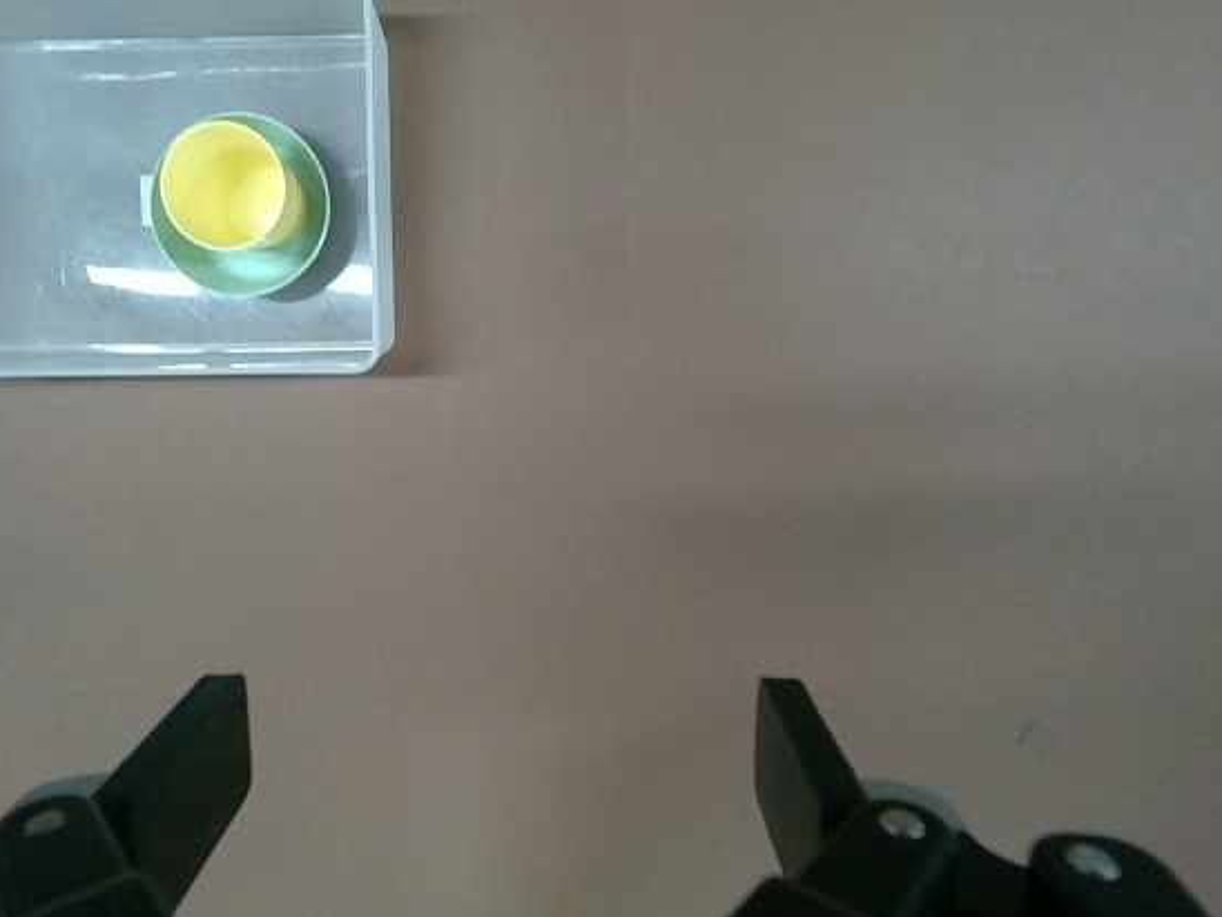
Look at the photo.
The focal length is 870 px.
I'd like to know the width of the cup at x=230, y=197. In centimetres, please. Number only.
8.3
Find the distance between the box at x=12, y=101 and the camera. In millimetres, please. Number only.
602
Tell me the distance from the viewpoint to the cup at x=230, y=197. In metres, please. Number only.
0.547
